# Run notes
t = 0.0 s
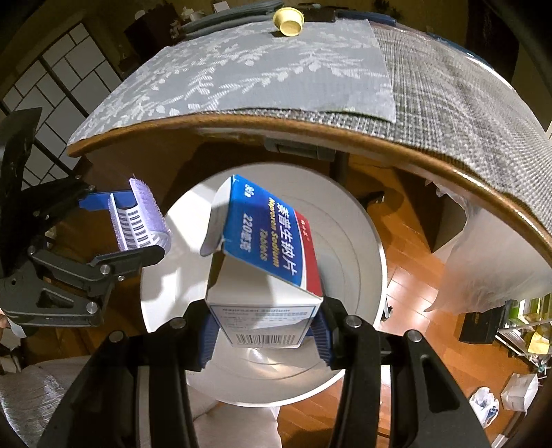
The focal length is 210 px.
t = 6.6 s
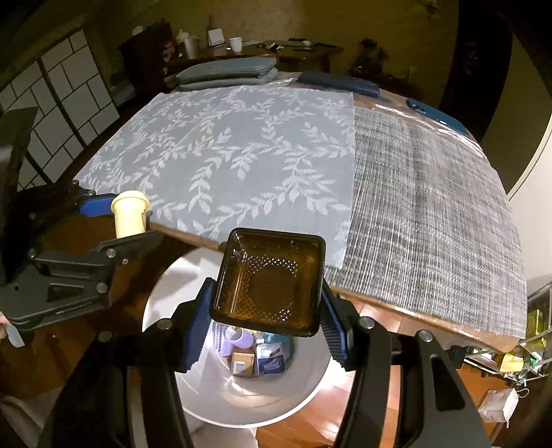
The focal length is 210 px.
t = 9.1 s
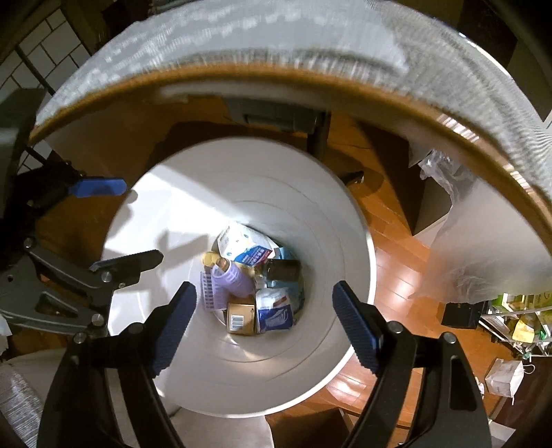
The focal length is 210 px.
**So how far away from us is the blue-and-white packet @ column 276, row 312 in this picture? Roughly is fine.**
~30 cm

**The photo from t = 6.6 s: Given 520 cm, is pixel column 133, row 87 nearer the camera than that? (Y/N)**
Y

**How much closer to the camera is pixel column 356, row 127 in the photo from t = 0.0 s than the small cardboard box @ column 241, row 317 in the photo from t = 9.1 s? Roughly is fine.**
25 cm

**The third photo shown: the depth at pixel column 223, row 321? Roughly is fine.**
~34 cm

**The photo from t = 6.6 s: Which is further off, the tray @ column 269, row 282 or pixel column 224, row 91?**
Pixel column 224, row 91

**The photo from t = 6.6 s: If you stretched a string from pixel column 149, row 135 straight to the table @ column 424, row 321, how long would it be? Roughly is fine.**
~41 cm

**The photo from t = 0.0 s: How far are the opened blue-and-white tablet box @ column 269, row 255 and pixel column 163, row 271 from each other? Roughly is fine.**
~22 cm

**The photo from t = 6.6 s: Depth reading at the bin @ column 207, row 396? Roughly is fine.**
~24 cm

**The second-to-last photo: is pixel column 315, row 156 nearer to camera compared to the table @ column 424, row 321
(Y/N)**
N

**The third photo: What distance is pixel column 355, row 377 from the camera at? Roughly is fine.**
~74 cm

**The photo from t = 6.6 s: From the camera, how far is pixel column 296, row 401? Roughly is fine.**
~20 cm

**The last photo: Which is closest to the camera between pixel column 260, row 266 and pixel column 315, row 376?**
Pixel column 315, row 376

